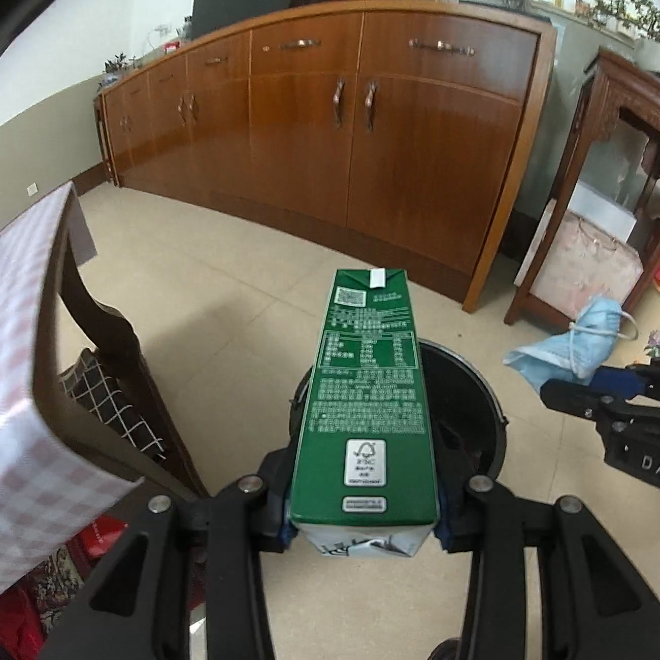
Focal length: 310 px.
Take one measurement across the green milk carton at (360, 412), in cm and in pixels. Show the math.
Real span ≈ 3.8 cm
Edge pixels: (304, 412), (428, 412)
Span in the image = 428 - 304 = 124 px
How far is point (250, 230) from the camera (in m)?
1.022
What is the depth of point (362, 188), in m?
0.745
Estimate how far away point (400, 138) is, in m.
0.600
